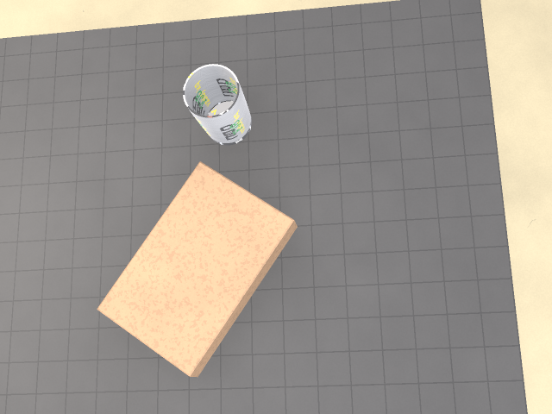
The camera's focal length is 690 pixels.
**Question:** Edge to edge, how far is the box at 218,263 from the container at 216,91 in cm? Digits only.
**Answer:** 1.7

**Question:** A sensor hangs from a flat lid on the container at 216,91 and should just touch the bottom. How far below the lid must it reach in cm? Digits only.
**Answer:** 4.6

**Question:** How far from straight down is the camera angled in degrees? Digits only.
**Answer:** 16

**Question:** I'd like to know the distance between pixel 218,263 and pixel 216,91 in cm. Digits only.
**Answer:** 10.4

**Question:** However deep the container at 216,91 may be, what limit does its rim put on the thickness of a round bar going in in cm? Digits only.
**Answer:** 3.0

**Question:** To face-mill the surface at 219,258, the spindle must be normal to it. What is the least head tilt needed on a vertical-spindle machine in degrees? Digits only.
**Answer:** 0

